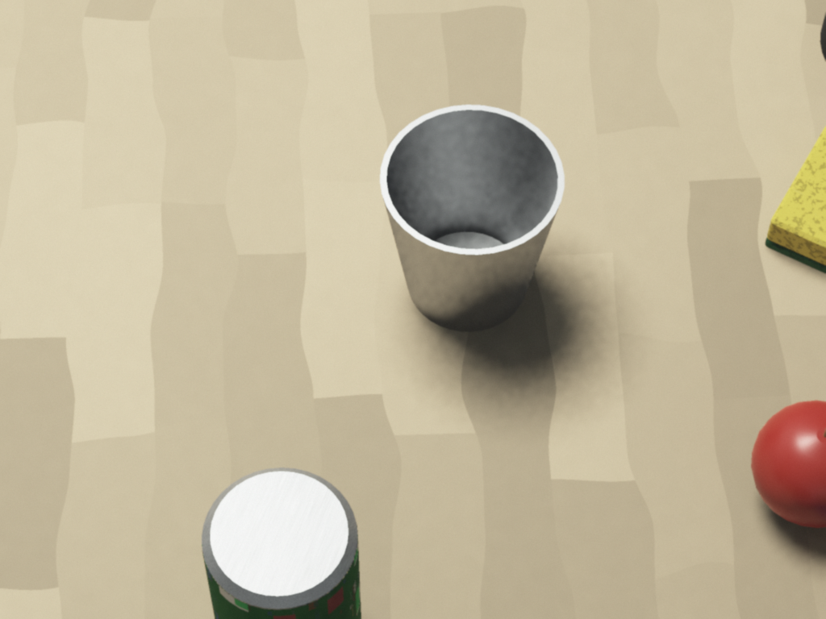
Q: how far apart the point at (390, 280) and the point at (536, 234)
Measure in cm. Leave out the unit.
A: 12.1
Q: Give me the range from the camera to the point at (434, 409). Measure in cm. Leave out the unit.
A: 104.8
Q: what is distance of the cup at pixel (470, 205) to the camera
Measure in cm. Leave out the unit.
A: 108.5
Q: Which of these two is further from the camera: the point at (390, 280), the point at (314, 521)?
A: point at (390, 280)
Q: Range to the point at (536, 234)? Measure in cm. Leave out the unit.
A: 99.4
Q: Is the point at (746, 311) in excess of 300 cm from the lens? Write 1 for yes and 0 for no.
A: 0
